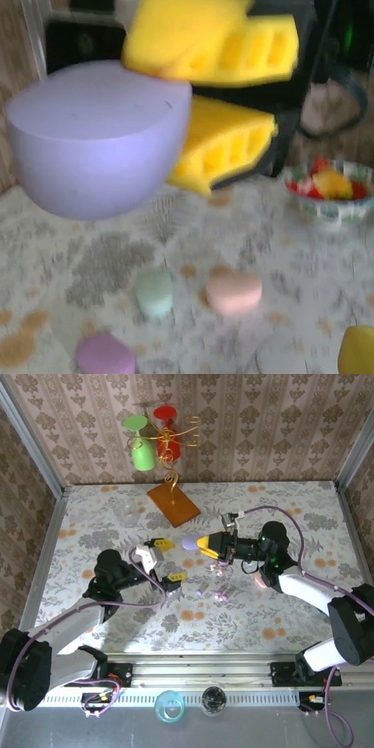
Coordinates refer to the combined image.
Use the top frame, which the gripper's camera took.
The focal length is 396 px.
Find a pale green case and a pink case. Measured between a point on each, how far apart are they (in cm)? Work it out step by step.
Pale green case: at (154, 291), depth ≈ 41.7 cm
Pink case: at (235, 291), depth ≈ 40.4 cm
Gap in the image plane ≈ 8.3 cm
Depth gap = 41.7 - 40.4 = 1.3 cm
Total distance = √(gap in the image plane² + depth gap²) = √(8.3² + 1.3²) = 8.4 cm
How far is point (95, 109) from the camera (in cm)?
9.0
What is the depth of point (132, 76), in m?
0.107
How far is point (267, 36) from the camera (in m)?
0.126
